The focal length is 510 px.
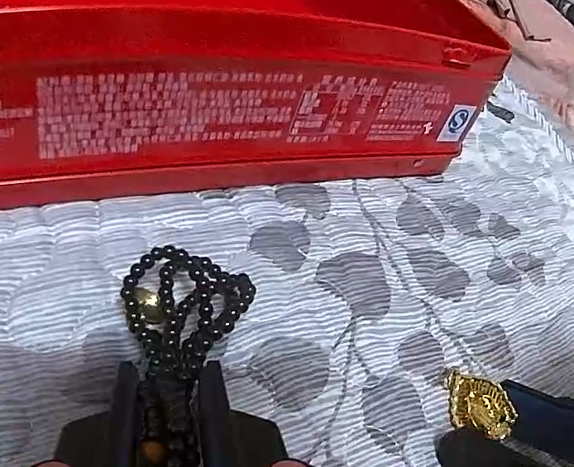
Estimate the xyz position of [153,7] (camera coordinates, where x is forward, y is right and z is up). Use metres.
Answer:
(0.116, -0.031, 0.057)

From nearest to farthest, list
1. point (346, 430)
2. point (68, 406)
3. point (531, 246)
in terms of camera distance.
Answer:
point (68, 406)
point (346, 430)
point (531, 246)

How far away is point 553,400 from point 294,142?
123 mm

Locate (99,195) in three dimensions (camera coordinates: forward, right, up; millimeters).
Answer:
(156, -60, 12)

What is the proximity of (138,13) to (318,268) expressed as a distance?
0.321 feet

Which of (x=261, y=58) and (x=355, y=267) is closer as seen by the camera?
(x=261, y=58)

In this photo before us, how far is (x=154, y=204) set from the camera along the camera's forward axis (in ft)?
0.54

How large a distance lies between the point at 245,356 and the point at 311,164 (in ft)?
0.27

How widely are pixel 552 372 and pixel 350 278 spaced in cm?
9.3

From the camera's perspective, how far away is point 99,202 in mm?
158

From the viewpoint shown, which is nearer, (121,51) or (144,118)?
(121,51)

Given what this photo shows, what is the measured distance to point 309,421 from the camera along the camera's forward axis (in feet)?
0.43

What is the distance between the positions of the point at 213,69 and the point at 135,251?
5.9cm

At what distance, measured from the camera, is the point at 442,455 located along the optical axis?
0.442 feet

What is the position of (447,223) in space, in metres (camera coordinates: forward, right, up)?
(0.210, 0.069, 0.004)

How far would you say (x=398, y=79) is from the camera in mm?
172

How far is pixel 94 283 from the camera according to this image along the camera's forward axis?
0.447ft

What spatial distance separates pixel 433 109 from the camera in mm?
194

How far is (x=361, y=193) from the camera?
0.20m

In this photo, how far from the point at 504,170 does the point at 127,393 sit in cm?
23.2

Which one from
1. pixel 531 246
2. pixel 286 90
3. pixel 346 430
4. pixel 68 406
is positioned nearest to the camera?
pixel 68 406

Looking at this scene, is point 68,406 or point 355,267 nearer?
point 68,406

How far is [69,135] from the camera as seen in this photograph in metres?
0.13
